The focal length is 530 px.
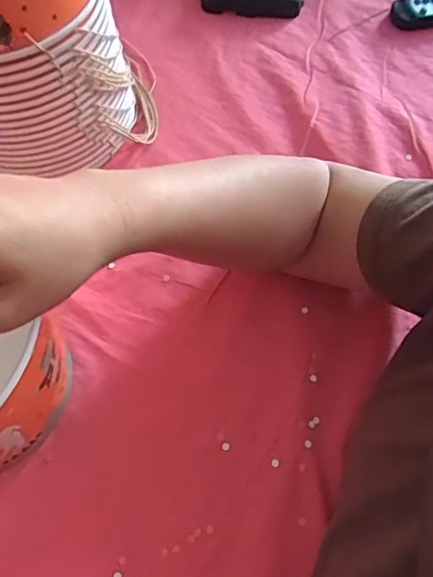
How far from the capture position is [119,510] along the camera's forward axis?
0.361 metres

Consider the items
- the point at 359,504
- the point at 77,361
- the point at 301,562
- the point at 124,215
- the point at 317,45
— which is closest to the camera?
the point at 124,215

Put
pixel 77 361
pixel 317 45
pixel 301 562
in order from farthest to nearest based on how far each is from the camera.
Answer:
pixel 317 45 → pixel 77 361 → pixel 301 562

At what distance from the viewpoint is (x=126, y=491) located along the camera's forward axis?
365 mm

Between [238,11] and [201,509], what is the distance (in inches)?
19.37

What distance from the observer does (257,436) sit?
381 millimetres

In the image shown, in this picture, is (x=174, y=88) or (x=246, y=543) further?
(x=174, y=88)

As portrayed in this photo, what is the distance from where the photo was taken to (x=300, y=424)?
0.380m

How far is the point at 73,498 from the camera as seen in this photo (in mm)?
364

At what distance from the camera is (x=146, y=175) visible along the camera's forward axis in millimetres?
279

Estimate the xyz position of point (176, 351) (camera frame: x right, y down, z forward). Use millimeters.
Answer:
(-30, 48, 405)

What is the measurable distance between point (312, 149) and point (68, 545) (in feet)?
1.221

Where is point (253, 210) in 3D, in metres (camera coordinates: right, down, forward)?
(0.023, -0.048, 0.322)

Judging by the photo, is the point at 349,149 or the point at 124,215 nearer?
the point at 124,215

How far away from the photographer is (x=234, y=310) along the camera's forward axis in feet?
1.370

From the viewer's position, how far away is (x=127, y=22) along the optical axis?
1.766 ft

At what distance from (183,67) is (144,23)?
7.0 cm

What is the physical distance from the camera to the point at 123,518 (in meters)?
0.359

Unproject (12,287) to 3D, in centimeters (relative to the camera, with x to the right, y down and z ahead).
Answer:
(-7.9, 0.0, 20.7)

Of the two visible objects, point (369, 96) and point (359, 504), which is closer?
point (359, 504)

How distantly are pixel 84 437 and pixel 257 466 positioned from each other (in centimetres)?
12.3

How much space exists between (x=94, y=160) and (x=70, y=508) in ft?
0.918

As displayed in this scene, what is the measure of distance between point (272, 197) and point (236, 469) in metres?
0.189
